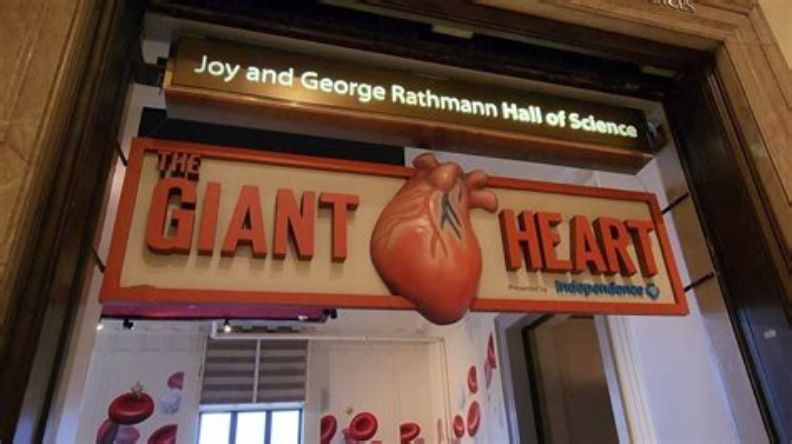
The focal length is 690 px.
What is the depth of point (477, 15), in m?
3.29
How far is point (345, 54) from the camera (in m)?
3.28
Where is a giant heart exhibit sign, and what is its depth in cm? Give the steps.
Position in the image: (376, 239)
Edge pixels: (116, 224), (672, 259)
Apparent size = sqrt((672 - 116)^2 + (259 - 224)^2) = 557 px
Physical size: about 234.7 cm
Distance from the camera = focal length * physical size / apparent size = 690 * 234.7 / 557 = 290.7 cm
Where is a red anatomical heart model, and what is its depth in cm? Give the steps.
Position in the image: (433, 239)
Edge pixels: (426, 317), (433, 156)
Apparent size = sqrt((433 - 426)^2 + (317 - 156)^2) = 161 px
Physical size: about 68.1 cm
Distance from the camera = focal length * physical size / apparent size = 690 * 68.1 / 161 = 291.9 cm
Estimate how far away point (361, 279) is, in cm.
283.5
